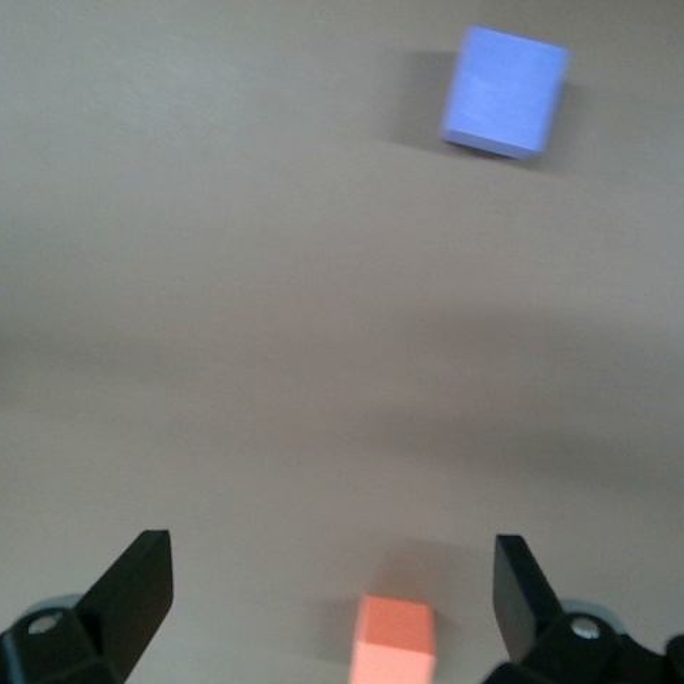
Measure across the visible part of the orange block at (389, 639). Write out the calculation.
Physical size ≈ 6.9 cm
Edge pixels: (354, 639), (435, 639)
Size in the image = 435 - 354 = 81 px
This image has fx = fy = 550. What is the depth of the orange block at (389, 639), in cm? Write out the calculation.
Depth = focal length × physical size / size in the image = 550 × 6.9 / 81 = 46.9 cm
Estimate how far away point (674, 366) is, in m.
0.431
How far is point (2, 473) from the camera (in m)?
0.481
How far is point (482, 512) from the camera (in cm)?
47.1
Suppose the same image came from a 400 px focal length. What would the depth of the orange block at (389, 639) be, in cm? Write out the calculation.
Depth = focal length × physical size / size in the image = 400 × 6.9 / 81 = 34.1 cm
